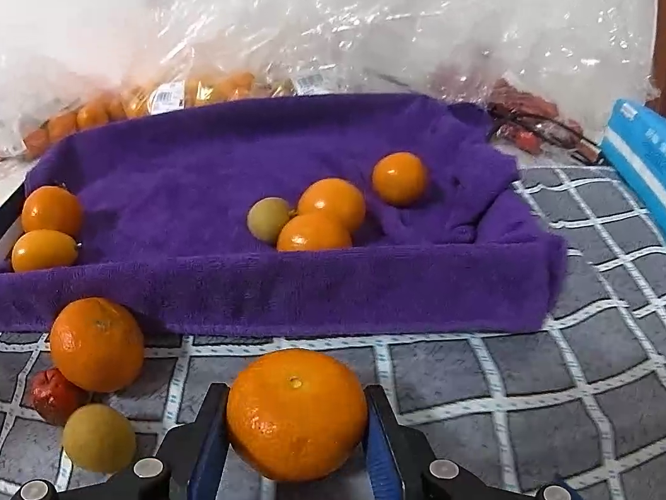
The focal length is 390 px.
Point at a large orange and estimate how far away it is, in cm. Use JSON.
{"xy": [297, 414], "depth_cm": 9.6}
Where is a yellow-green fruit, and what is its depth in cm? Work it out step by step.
Location: (268, 220)
Endpoints: (255, 236), (280, 197)
Size in pixels = √((280 − 255)² + (236 − 197)²) = 46 px
Physical size ≈ 2.4 cm
Distance from the camera = focal length × physical size / size in pixels = 390 × 2.4 / 46 = 20.3 cm
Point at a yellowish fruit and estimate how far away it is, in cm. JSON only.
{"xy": [98, 439], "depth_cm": 11.6}
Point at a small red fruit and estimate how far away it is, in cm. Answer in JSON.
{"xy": [57, 397], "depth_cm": 13.3}
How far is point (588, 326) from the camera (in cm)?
14.3
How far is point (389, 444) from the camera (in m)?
0.086
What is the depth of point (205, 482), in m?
0.079
